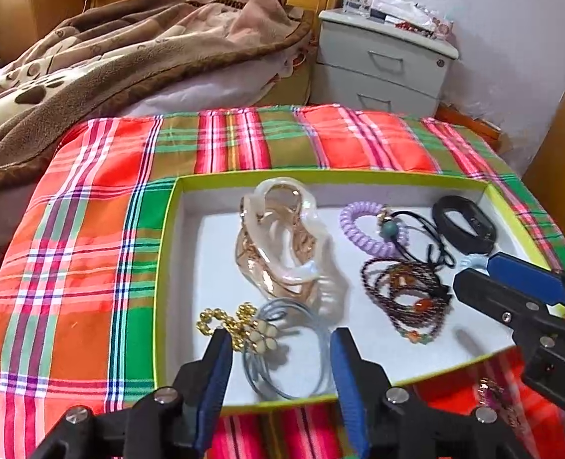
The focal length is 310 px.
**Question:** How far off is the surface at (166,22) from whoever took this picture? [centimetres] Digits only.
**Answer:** 80.0

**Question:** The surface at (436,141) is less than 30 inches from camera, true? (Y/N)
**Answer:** Y

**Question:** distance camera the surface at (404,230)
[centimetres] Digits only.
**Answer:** 21.9

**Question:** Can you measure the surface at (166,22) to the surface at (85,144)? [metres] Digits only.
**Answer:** 0.815

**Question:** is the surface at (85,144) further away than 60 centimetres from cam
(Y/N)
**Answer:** N

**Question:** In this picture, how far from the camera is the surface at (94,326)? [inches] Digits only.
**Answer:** 6.0

